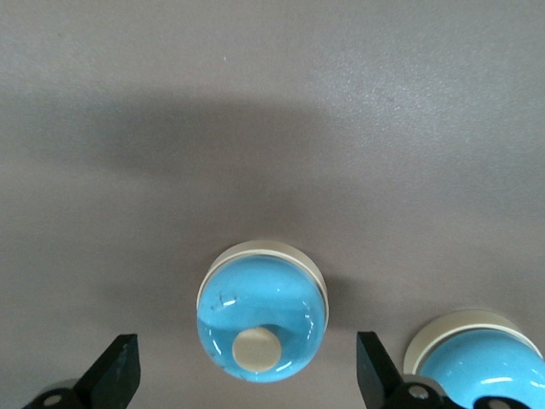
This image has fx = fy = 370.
Operator: What distance is the bell at [261, 323] from the camera at (mm)? Reply in plain English.
Robot: 150 millimetres or so.
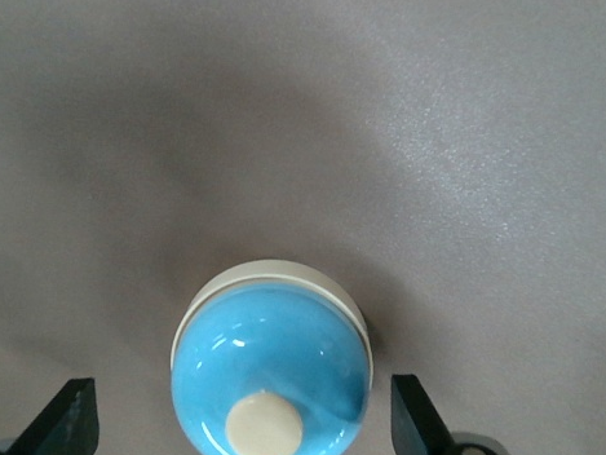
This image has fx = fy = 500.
Operator: What distance is pixel [251, 85] from the camera at (mm)? Reply in plain English.
Robot: 146 millimetres or so.
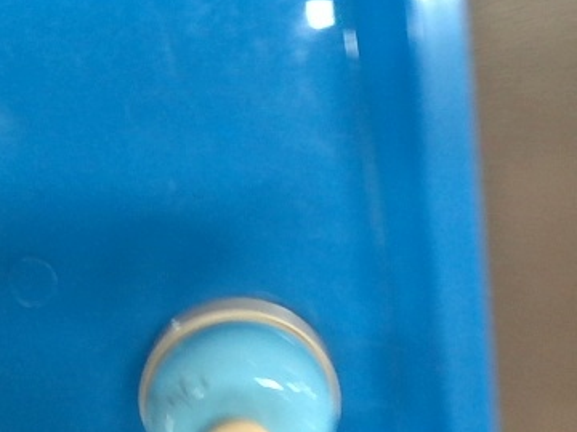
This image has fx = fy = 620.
Operator: What distance is the tray wall at [438, 210] from the camera at (mm)? Reply in plain English.
Robot: 177 millimetres or so.
